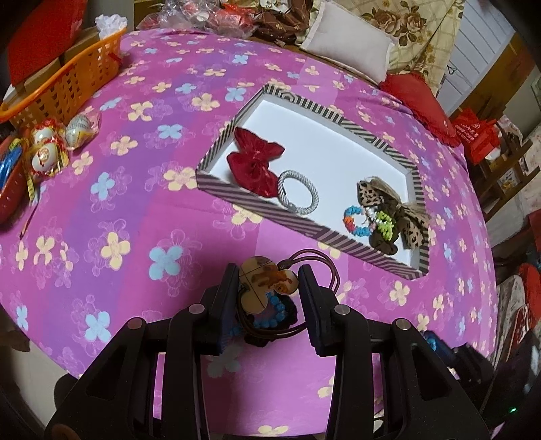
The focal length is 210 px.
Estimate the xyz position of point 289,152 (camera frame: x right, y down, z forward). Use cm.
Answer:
(3.2, -10.0, 29.0)

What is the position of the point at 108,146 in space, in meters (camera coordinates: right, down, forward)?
(-0.233, -0.110, 0.225)

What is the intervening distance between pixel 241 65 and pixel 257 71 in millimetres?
43

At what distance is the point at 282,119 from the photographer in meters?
0.320

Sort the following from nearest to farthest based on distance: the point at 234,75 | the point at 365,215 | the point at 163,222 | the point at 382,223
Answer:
the point at 163,222 < the point at 382,223 < the point at 365,215 < the point at 234,75

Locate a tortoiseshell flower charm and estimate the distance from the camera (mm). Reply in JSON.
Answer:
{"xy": [267, 279], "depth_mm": 118}

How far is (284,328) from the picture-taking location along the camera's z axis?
18.6 cm

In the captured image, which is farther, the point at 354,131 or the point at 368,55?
the point at 368,55

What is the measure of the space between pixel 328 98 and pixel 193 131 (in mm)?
309

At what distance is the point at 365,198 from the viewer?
276 millimetres

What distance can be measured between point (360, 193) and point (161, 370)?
1.104 ft

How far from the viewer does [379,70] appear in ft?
2.111

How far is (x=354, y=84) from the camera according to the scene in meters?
0.484

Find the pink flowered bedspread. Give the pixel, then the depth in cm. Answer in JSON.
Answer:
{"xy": [112, 210], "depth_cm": 19.6}

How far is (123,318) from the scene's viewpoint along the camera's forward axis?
0.510 ft

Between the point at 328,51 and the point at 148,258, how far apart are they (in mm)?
937

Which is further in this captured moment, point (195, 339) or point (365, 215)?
point (365, 215)

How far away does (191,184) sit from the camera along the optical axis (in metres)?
0.234

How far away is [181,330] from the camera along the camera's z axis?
0.213ft
